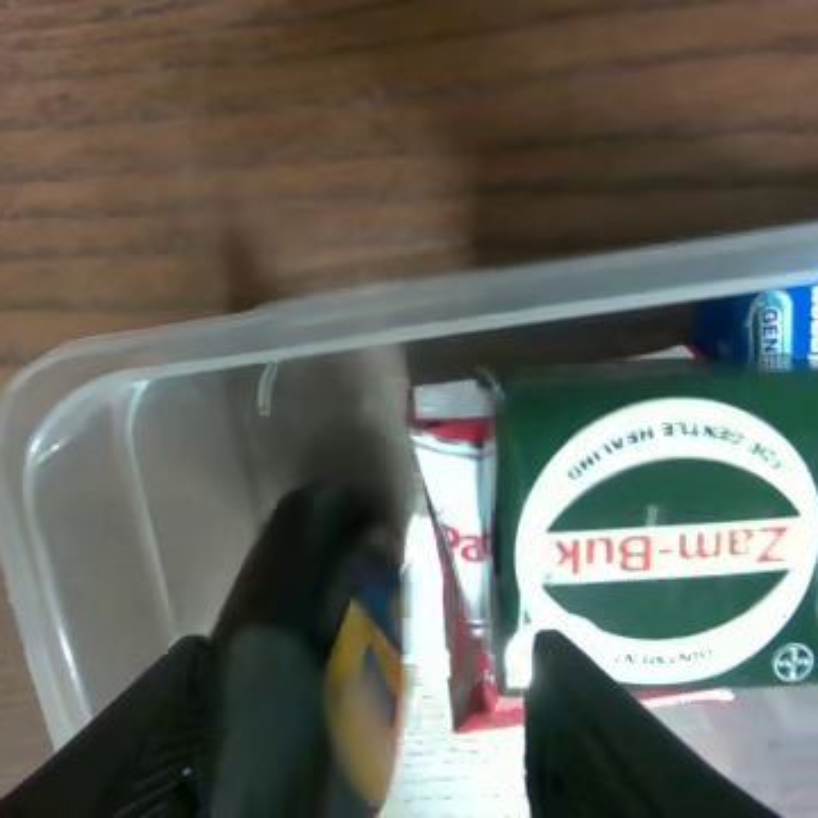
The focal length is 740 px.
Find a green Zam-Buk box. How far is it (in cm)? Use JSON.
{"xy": [664, 457], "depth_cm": 12.9}
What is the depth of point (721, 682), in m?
0.140
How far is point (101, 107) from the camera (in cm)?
18.3
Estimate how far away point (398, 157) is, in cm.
18.2
